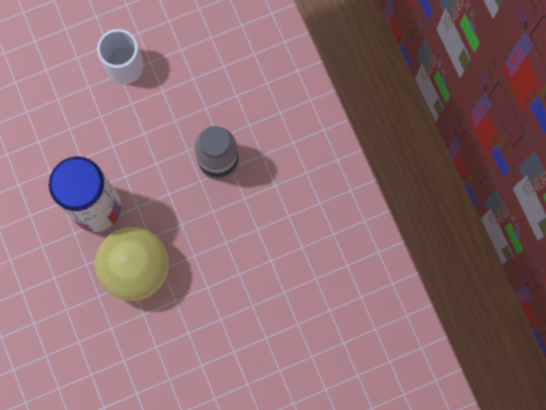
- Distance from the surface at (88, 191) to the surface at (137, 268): 9.8 cm
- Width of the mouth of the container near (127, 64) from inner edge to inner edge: 3.6 cm
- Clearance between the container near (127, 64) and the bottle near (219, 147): 10.4 cm
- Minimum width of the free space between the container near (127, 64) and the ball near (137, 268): 16.3 cm
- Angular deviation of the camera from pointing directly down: 10 deg
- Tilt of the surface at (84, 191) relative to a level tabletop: 0 deg
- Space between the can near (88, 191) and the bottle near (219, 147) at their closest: 9.0 cm
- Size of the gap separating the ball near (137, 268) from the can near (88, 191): 1.4 cm
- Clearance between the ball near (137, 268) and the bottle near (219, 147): 8.4 cm
